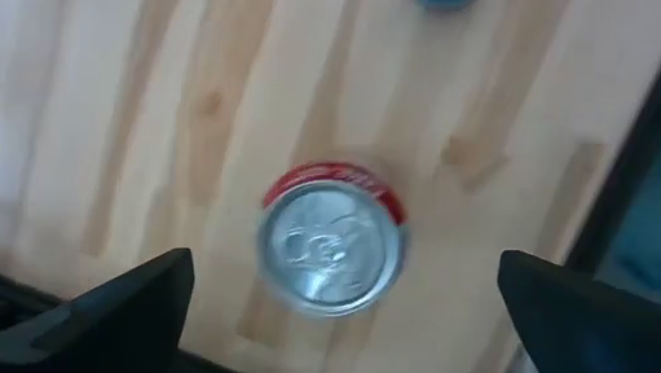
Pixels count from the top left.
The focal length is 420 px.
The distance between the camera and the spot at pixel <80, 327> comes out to 6 centimetres.
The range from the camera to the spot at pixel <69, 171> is 30 centimetres.
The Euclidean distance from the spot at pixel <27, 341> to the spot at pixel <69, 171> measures 28 centimetres.
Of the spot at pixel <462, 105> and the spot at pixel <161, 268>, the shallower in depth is the spot at pixel <161, 268>.
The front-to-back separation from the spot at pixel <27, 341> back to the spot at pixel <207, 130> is 23 centimetres.
